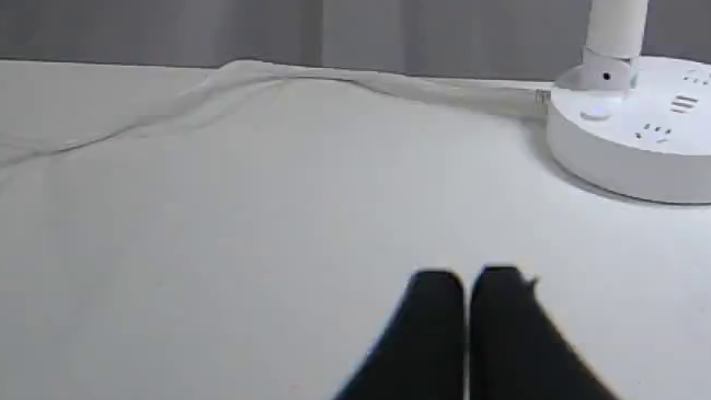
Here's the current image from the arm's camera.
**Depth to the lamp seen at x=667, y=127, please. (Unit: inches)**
The camera is 21.9 in from the lamp seen at x=667, y=127.

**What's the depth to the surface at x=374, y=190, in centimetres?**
About 56.5 cm from the camera.

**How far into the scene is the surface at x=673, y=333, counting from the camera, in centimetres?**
The surface at x=673, y=333 sits about 44.8 cm away.

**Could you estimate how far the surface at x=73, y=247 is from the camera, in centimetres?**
Maybe 52.5 cm.

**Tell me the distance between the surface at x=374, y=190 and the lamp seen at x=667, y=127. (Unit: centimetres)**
They're about 17.4 cm apart.

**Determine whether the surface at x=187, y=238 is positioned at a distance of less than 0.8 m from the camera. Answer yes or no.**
Yes.

